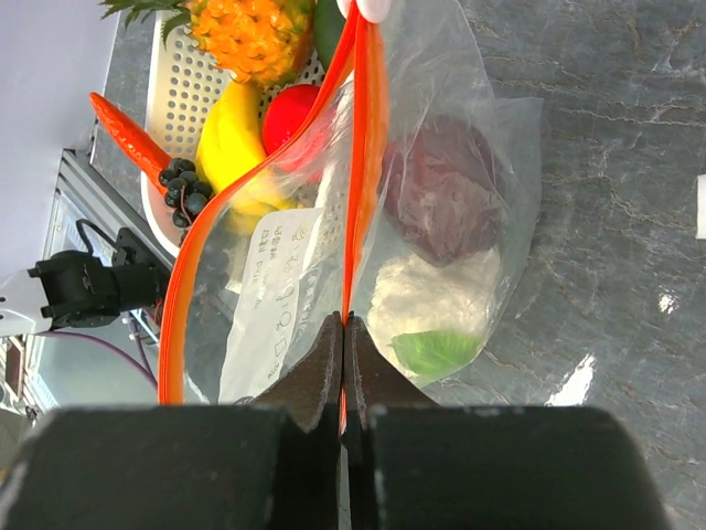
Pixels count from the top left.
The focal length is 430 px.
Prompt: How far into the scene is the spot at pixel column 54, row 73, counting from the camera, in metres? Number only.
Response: 0.642

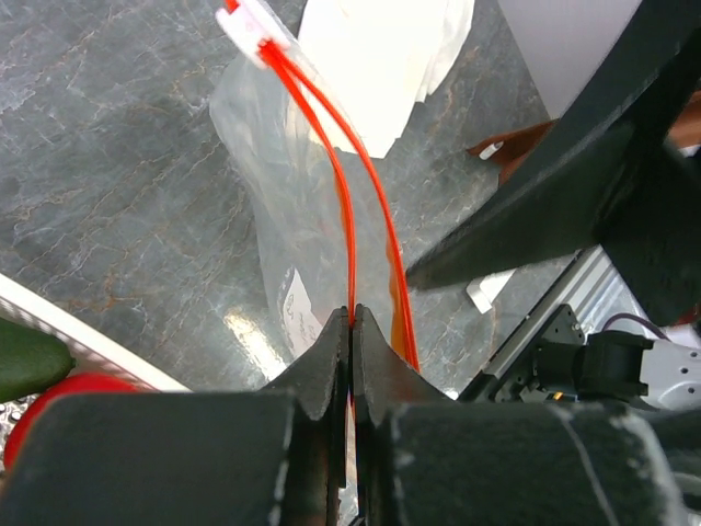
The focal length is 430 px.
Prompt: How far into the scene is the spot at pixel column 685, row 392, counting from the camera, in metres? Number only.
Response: 0.399

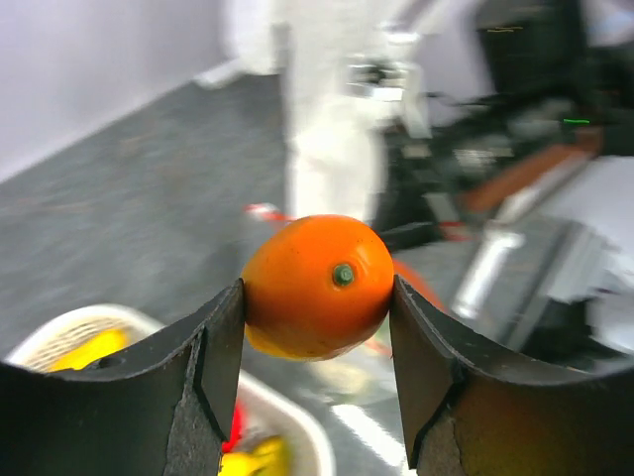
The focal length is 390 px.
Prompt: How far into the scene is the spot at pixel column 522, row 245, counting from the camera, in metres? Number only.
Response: 0.726

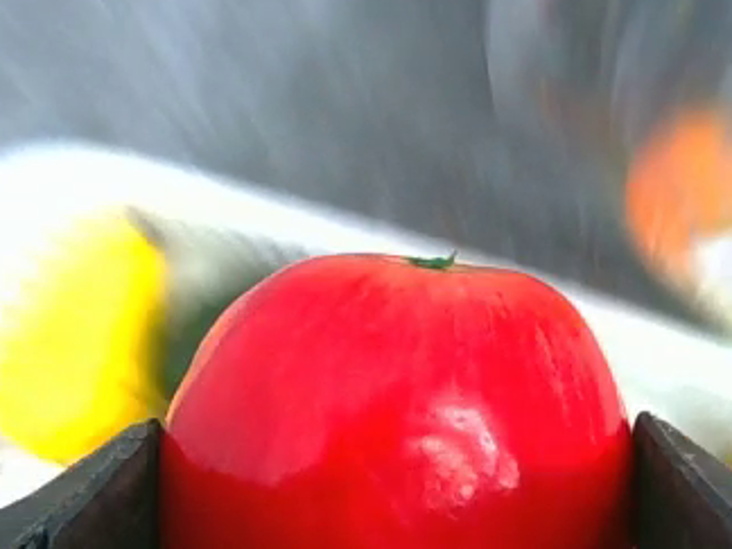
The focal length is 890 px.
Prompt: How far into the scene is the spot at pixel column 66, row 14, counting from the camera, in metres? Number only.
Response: 0.405

